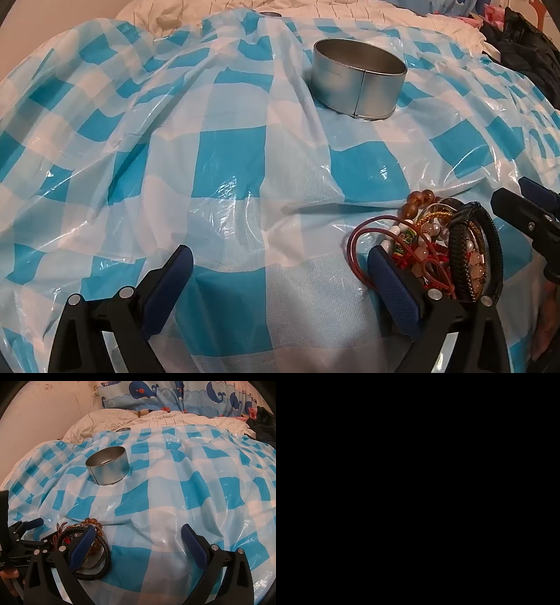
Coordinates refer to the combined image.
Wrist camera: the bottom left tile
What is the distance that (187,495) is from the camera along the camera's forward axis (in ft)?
0.461

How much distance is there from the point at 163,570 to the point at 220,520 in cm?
9.6

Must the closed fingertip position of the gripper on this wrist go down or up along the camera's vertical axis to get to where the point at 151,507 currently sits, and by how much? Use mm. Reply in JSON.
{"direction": "up", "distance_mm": 23}

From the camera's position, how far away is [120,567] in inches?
4.06

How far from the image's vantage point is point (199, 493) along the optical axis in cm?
12.6

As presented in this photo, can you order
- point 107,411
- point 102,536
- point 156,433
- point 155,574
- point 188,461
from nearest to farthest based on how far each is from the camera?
point 155,574 < point 102,536 < point 188,461 < point 156,433 < point 107,411

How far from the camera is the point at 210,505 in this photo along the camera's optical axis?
3.94 inches

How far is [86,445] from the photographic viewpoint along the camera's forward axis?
0.501m

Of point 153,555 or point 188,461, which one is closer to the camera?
point 153,555

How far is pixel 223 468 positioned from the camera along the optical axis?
0.455ft

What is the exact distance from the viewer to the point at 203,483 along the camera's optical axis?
0.124m

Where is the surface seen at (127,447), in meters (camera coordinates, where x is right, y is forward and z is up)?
(-0.037, 0.329, 0.165)

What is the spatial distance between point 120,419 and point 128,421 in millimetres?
125

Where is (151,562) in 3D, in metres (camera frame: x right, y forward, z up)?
(0.015, 0.099, -0.072)

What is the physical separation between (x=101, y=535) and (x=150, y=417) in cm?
86.7

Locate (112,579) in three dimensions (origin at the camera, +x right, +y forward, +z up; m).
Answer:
(-0.030, 0.093, -0.095)

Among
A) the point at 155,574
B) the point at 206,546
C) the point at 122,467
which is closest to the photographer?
the point at 206,546

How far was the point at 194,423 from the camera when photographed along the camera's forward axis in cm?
45.4

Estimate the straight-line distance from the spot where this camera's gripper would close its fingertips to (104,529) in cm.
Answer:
6.0

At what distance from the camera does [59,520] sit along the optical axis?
18.6 centimetres

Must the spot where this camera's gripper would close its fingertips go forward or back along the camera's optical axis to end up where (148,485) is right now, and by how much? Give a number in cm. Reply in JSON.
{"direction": "forward", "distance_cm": 3.2}

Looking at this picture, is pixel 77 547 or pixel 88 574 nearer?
pixel 77 547

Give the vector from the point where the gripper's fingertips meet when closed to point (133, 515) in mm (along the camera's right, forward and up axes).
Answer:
(-8, 13, 12)

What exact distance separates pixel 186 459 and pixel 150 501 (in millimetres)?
116

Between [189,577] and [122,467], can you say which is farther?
[122,467]

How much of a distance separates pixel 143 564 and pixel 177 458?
20.0 cm

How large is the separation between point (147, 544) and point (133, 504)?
0.200 feet
